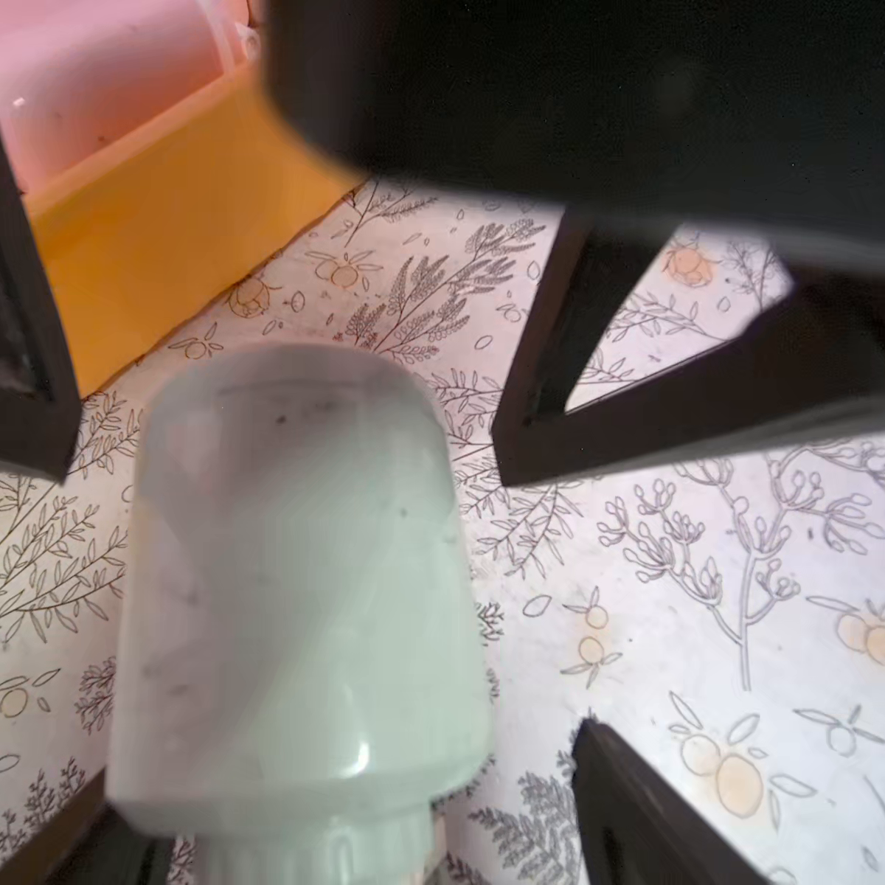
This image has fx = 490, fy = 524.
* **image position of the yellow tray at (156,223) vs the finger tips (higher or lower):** higher
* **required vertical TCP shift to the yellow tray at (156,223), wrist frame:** up 8 cm
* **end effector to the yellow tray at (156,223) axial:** 8 cm
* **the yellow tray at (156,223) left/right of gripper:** left
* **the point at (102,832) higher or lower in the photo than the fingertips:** lower
